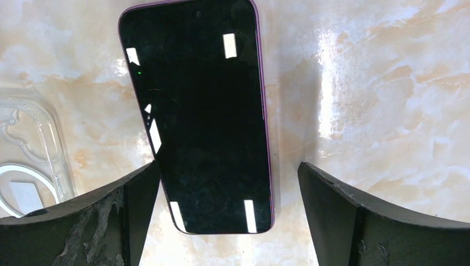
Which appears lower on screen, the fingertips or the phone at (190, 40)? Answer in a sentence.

The fingertips are lower in the image.

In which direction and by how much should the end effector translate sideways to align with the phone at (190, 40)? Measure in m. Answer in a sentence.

The left/right displacement of the phone relative to the tool tip is 0.018 m to the left.

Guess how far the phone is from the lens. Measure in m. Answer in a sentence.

The estimated depth of the phone from the camera is 0.120 m.

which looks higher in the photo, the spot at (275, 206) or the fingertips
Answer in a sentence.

In the photo, the fingertips appear higher than the spot at (275, 206).

